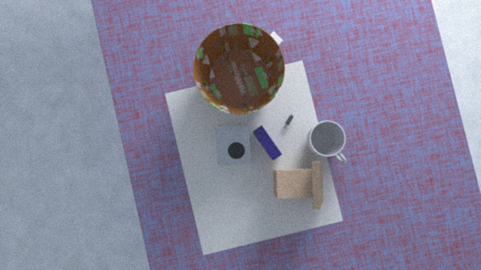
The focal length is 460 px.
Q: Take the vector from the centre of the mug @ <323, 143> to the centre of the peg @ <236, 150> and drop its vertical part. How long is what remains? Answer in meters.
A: 0.22 metres
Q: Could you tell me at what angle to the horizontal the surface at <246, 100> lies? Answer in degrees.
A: 0 deg
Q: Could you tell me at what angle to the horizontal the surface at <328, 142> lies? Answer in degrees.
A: 0 deg
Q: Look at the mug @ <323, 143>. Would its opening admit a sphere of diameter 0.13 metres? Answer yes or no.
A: no
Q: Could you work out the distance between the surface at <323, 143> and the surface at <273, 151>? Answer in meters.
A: 0.15 metres
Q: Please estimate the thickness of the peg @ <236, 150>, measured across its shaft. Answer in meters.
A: 0.04 metres
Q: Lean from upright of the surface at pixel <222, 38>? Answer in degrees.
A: 12 deg
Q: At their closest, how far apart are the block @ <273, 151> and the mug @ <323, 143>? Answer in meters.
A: 0.07 metres
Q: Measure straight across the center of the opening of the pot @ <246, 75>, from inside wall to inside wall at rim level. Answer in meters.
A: 0.21 metres
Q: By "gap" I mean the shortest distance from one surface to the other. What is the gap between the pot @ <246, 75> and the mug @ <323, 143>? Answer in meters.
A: 0.12 metres
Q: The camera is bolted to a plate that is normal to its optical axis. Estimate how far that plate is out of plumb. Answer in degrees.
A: 87 deg
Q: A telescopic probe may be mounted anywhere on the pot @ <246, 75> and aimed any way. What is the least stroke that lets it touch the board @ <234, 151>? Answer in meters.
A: 0.04 metres
